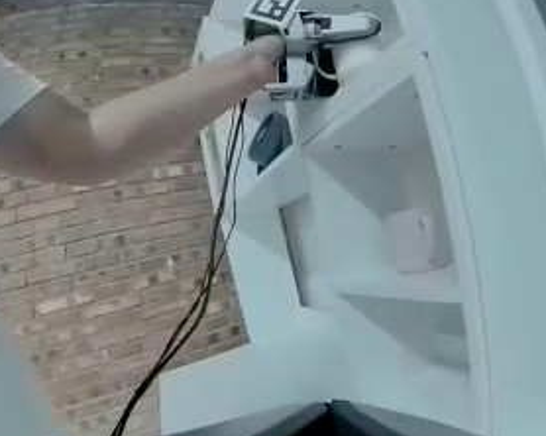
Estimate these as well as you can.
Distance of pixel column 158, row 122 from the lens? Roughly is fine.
It's 0.39 metres away.
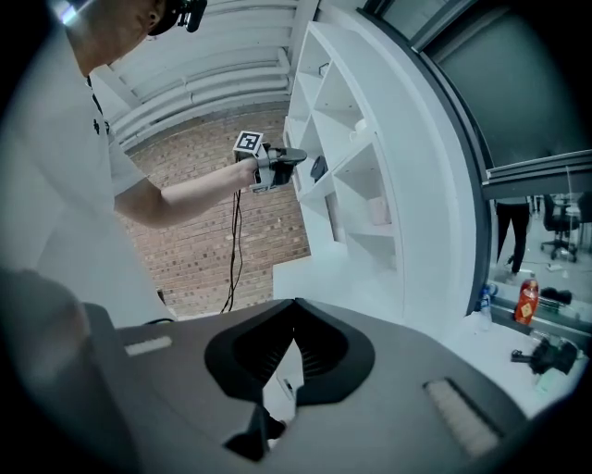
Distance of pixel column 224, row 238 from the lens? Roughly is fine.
It's 1.27 metres away.
